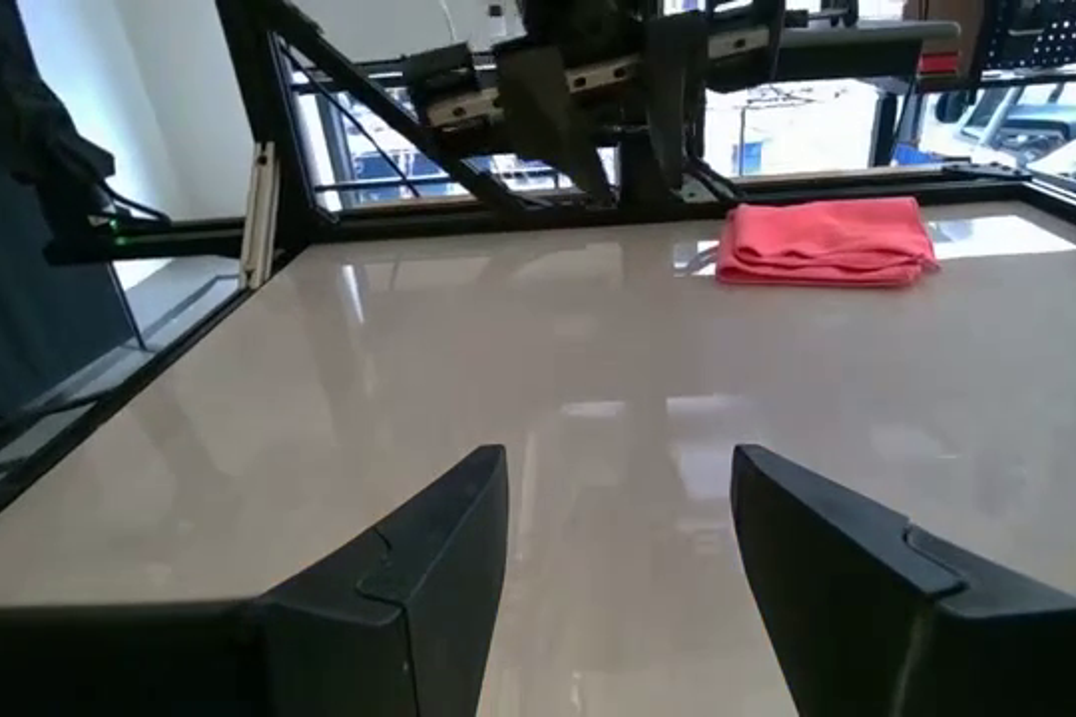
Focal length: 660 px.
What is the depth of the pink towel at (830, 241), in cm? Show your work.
Physical span ≈ 16.3 cm
Opposite edges: (722, 241), (931, 241)
Apparent span = 931 − 722 = 209 px
Distance from the camera = focal length × physical span / apparent span = 660 × 16.3 / 209 = 51.5 cm
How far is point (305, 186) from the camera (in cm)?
62.6
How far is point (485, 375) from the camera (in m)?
0.407
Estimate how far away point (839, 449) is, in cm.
32.0
